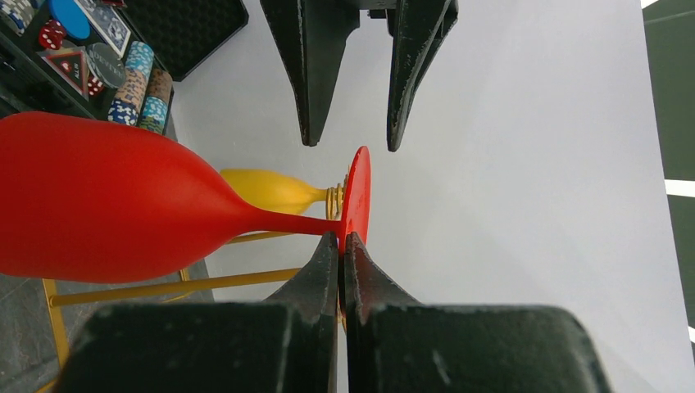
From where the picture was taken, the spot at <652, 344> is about 72.0 cm away.
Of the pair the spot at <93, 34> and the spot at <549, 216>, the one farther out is the spot at <549, 216>.
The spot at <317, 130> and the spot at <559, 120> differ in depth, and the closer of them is the spot at <317, 130>.
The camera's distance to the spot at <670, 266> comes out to 70.7 cm.
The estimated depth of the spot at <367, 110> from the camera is 72.4 cm.
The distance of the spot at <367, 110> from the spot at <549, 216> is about 42.7 cm.
